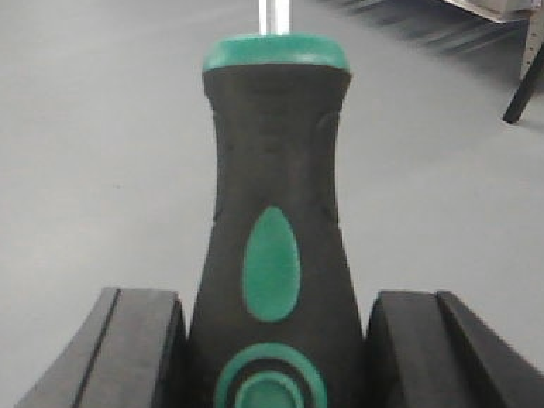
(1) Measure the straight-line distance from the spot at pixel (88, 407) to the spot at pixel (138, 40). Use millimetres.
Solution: That's roughly 2814 millimetres.
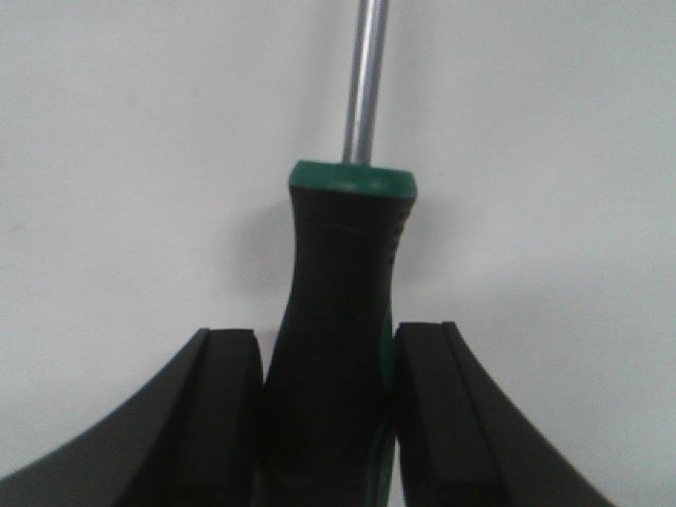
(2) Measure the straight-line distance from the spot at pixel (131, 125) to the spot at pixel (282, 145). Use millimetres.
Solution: That's roughly 41 millimetres.
